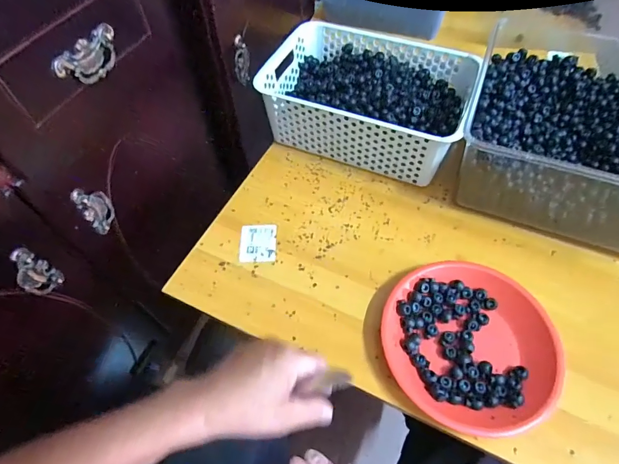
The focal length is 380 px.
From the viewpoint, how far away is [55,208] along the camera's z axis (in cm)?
49.1

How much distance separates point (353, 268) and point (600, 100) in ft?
1.495

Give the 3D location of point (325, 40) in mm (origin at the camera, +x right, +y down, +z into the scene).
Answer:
(28, -337, 667)

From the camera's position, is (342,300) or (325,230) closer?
(342,300)

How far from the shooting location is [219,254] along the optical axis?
530 mm

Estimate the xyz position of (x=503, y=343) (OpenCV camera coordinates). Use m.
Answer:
(0.227, 0.130, 0.445)

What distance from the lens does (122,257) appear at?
0.609 metres

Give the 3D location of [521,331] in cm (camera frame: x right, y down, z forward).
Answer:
(24.7, 11.6, 44.2)

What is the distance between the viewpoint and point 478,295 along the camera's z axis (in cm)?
47.1

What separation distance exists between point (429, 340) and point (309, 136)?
344 millimetres

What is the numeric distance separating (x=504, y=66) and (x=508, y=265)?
312 mm

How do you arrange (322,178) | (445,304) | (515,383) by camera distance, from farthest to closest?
(322,178)
(445,304)
(515,383)

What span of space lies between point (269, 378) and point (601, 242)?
1.479ft

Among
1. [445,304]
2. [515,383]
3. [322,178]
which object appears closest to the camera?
[515,383]

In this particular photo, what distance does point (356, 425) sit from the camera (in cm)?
84.0

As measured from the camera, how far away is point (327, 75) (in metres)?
0.648

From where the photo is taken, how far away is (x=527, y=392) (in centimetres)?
40.5

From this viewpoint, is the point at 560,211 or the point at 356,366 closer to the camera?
the point at 356,366

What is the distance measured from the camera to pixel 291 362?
0.347 metres

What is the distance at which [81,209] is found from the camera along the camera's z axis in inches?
20.53

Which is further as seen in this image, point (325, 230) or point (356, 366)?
point (325, 230)

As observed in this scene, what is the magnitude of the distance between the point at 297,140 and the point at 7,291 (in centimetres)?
43.6

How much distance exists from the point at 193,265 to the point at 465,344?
0.359 meters
